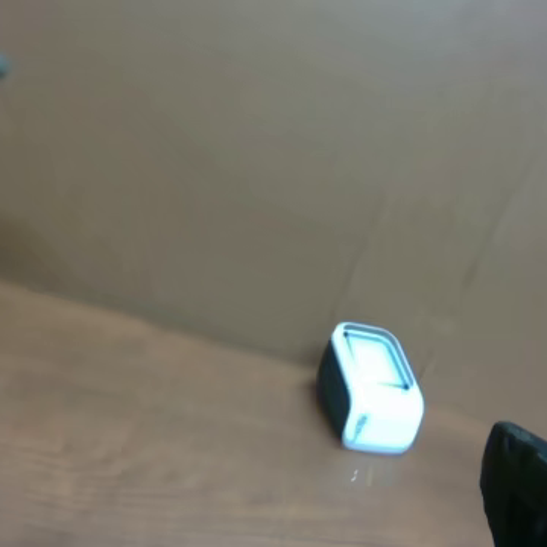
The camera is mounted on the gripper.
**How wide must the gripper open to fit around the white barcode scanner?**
Approximately 4.4 inches.

